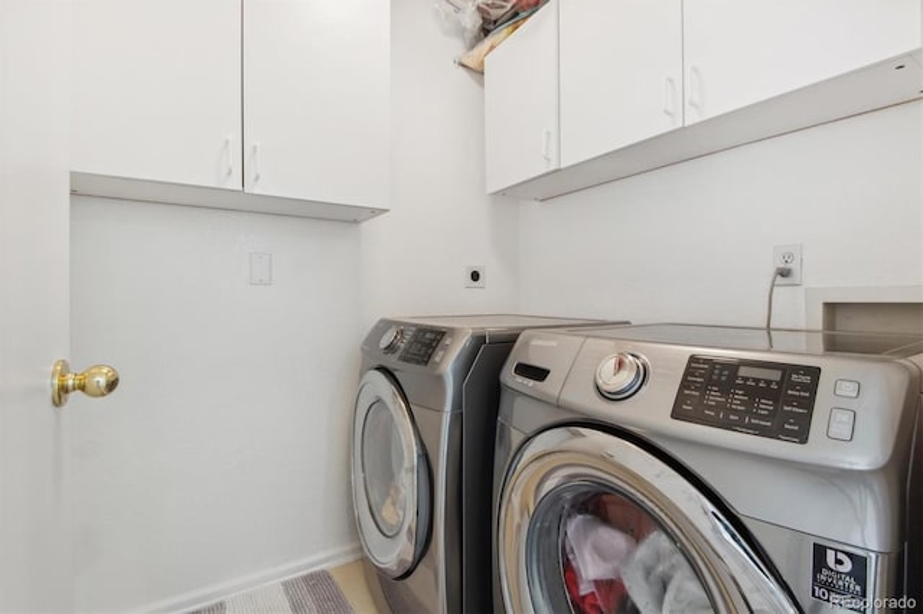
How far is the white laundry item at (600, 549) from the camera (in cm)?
90.9
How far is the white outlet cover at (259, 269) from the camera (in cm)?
167.7
